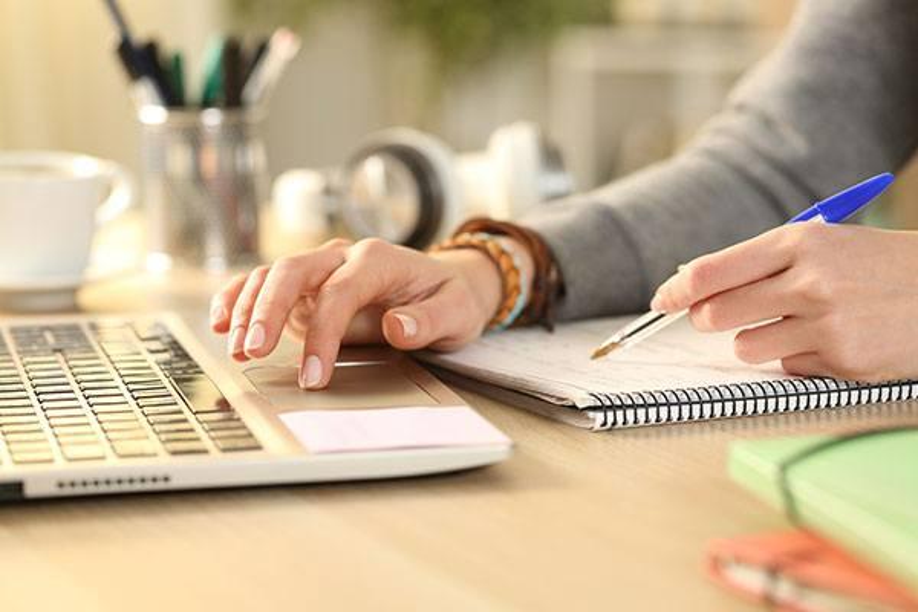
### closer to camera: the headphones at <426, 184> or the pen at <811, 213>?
The pen.

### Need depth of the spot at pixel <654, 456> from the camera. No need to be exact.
86 cm.

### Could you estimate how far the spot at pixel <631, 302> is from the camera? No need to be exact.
111 cm.

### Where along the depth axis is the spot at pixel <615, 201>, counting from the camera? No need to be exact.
114 cm.

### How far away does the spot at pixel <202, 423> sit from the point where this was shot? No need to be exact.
86 cm.

